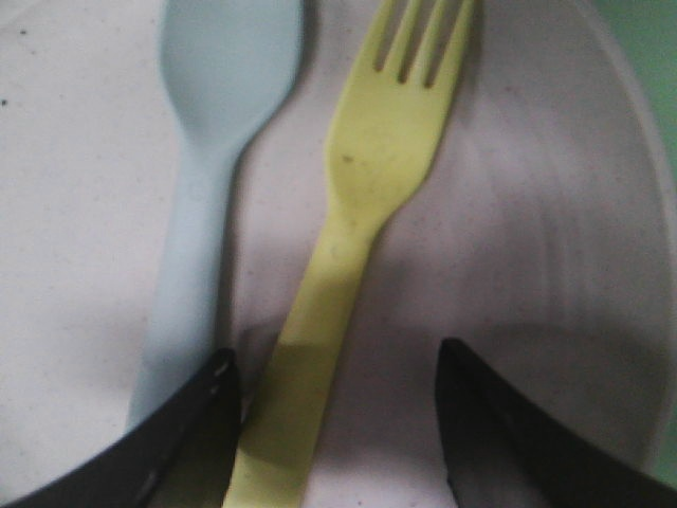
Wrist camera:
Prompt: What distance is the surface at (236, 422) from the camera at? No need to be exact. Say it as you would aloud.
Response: Ten centimetres

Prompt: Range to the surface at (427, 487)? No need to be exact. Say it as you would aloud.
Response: Thirteen centimetres

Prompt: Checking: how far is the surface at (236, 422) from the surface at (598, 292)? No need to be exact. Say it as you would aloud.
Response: Eight centimetres

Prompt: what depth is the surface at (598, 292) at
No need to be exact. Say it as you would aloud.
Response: Eleven centimetres

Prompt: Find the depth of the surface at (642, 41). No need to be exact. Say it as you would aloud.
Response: Twelve centimetres

